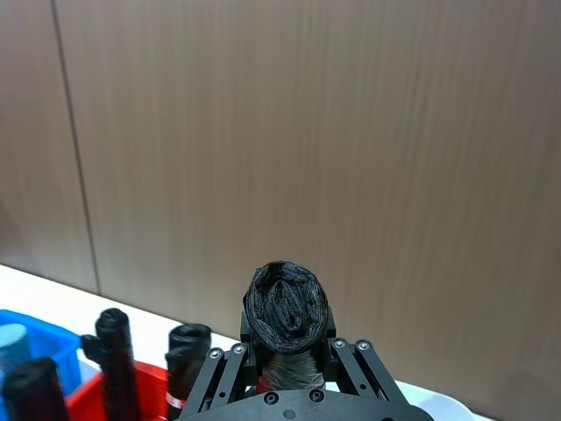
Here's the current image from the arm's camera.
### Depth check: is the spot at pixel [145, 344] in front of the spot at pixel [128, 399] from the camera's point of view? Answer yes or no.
No

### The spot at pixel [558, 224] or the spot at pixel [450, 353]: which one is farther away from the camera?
spot at pixel [450, 353]

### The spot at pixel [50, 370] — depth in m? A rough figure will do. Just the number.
0.31

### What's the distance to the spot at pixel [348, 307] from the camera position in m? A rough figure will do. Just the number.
0.50

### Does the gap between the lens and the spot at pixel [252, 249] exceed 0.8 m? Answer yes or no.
No

